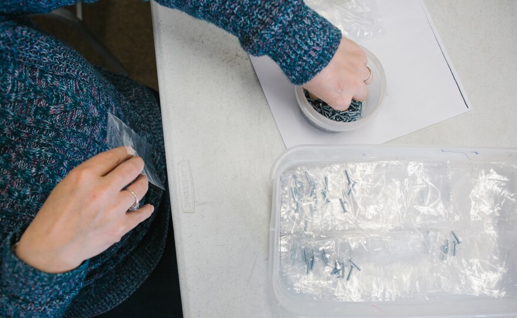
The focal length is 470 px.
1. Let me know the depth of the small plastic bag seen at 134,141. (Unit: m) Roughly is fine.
Its depth is about 0.58 m.
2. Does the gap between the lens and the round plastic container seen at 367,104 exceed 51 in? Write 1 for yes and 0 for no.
0
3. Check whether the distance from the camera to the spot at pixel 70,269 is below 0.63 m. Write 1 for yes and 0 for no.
1
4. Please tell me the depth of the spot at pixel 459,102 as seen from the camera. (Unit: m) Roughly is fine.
Somewhere near 0.60 m.
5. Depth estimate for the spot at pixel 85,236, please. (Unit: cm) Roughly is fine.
It's 47 cm away.
